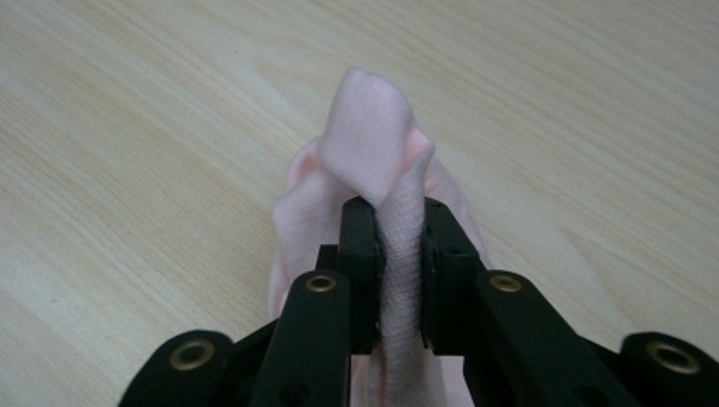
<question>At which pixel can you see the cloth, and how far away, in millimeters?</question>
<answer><373, 160>, 96 millimetres</answer>
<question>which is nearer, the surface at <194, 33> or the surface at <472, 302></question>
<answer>the surface at <472, 302></answer>
